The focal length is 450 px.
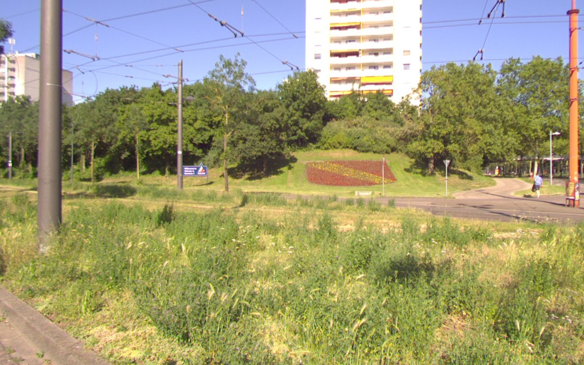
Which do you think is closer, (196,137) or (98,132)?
(98,132)

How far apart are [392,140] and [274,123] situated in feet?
52.1

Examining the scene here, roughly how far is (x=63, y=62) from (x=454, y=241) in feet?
24.6

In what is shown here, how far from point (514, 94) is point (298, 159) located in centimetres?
3947

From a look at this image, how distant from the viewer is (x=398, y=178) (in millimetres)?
45596

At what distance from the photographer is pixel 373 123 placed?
54361mm

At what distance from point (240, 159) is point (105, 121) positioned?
17.6 m

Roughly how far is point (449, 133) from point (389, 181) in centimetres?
735

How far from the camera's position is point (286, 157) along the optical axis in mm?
47279

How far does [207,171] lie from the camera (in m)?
54.9

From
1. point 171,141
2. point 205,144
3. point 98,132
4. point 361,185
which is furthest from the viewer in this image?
point 205,144

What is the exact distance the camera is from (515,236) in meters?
10.5

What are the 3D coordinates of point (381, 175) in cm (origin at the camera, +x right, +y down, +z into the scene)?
(918, -69, 4584)

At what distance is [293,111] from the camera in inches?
2177

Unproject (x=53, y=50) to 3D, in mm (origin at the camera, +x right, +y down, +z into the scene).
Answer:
(-3646, -1991, 7242)

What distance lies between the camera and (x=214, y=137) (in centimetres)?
5657

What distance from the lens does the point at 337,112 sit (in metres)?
58.1

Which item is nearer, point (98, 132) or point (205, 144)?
point (98, 132)

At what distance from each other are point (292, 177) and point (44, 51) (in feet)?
132

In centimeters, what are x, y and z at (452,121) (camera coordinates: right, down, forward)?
(1567, -578, 4287)

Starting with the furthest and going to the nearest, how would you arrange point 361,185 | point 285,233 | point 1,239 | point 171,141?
point 171,141, point 361,185, point 285,233, point 1,239

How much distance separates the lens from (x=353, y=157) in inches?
2049

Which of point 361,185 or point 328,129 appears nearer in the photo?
point 361,185
